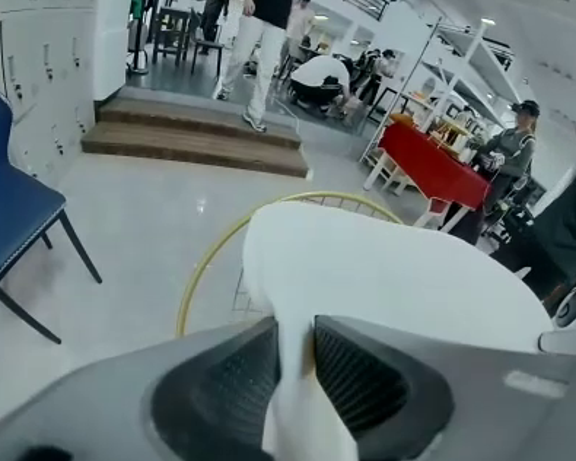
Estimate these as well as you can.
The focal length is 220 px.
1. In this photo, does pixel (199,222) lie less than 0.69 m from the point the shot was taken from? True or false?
false
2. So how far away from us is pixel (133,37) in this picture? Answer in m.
Close to 1.537 m.
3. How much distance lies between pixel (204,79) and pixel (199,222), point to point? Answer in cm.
Straight line: 203.6 cm.
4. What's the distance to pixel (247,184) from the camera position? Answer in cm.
Estimated at 153.4 cm.
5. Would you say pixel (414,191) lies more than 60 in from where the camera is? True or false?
true
